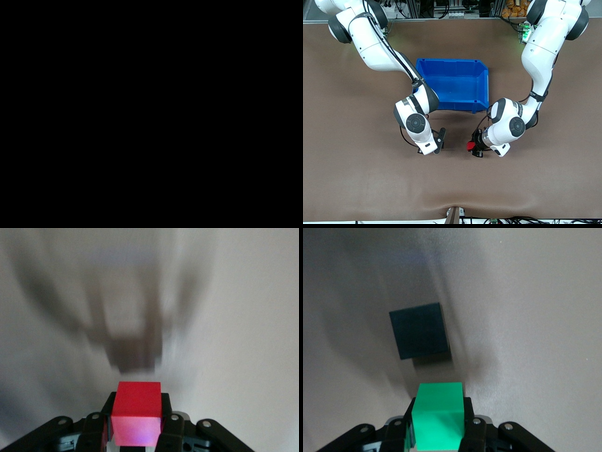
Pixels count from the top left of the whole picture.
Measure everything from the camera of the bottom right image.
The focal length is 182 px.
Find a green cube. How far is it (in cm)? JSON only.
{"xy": [438, 414], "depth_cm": 12.0}
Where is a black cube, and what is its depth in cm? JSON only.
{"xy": [420, 330], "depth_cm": 11.4}
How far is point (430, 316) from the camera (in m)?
0.113
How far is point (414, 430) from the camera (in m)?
0.122
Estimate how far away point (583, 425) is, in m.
0.172
